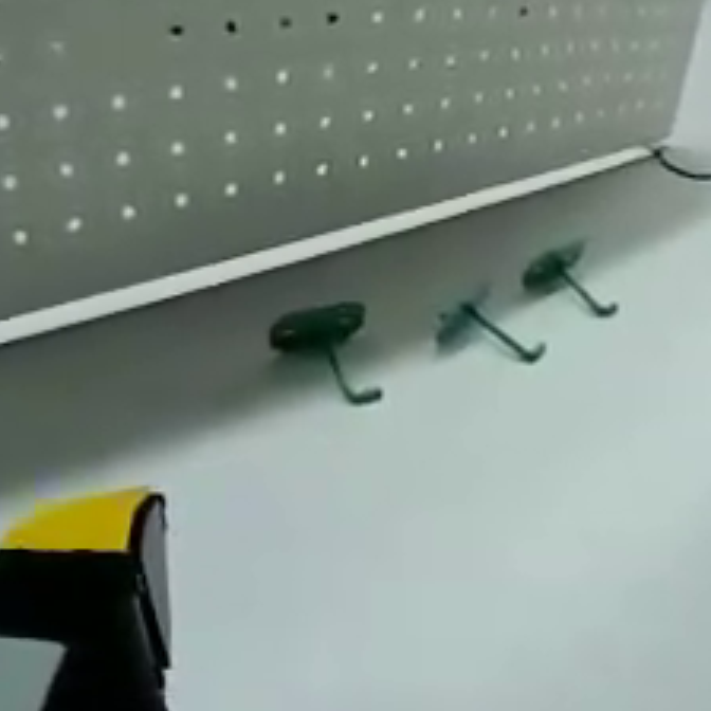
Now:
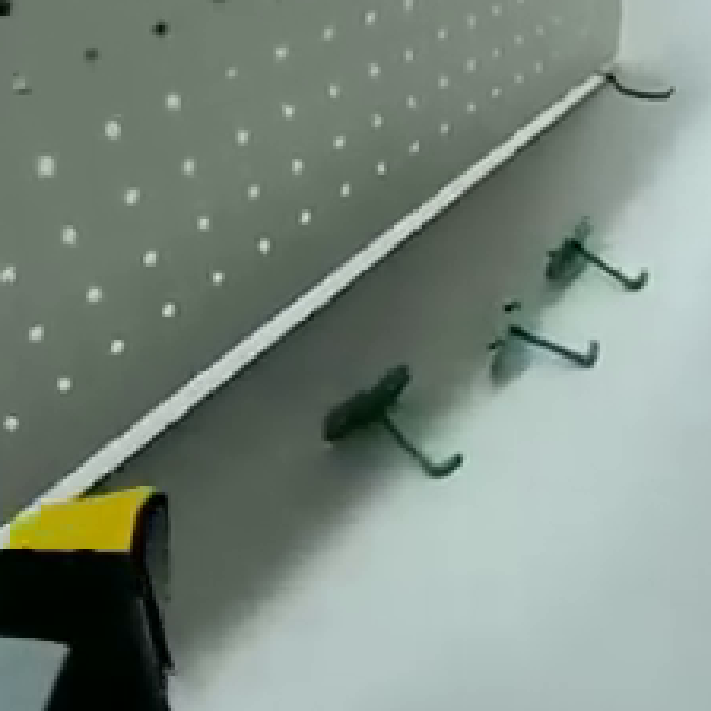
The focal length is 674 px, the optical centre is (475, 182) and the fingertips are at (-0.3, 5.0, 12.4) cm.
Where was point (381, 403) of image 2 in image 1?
[331, 331]
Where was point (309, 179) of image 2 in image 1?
[331, 138]
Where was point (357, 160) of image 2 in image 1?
[380, 137]
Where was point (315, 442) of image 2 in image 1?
[262, 346]
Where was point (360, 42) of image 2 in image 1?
[410, 40]
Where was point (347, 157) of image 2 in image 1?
[372, 131]
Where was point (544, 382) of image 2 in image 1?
[485, 361]
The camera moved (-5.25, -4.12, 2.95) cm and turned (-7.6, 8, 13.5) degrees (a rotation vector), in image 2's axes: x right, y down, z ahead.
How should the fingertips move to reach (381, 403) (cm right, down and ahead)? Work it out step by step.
Same point in image 1: (331, 331)
Lens distortion: small
Corrected for the turn = (331, 331) rotated by (7.6, -8, -13.5) degrees = (264, 285)
Disparity in y = 285 - 403 = -118 px
Pixels from centre = 285 - 182 = 103 px
Depth = (focal length * move down - pixels from centre * move ahead) / disparity = (674 * (-4.12) - 103 * 2.95) / (-118) = (-2776.88 - 303.85) / (-118) = -3080.73 / (-118) = 26.1 cm
Right of the camera ≈ -3.8 cm
Down from the camera ≈ 8.9 cm
From the fingertips = (right, down, depth) - fingertips = (-3.8, 8.9, 26.1) - (-0.3, 5.0, 12.4) = (-3.5, 3.9, 13.7) cm
Is that point where the fingertips would close? no
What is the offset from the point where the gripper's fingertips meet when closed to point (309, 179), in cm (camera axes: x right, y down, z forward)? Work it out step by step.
Same point in image 1: (331, 138)
Lens distortion: small
Corrected for the turn = (331, 138) rotated by (7.6, -8, -13.5) degrees = (209, 92)
Disparity in x = 209 - 309 = -100 px
Pixels from centre = 209 - 475 = -266 px
Depth = (focal length * move right - pixels from centre * move ahead) / disparity = (674 * (-5.25) - (-266) * 2.95) / (-100) = (-3538.5 - (-784.7)) / (-100) = -2753.8 / (-100) = 27.5 cm
Right of the camera ≈ -7.0 cm
Down from the camera ≈ -0.2 cm
From the fingertips = (right, down, depth) - fingertips = (-7.0, -0.2, 27.5) - (-0.3, 5.0, 12.4) = (-6.7, -5.2, 15.1) cm
Is that point where the fingertips would close? no
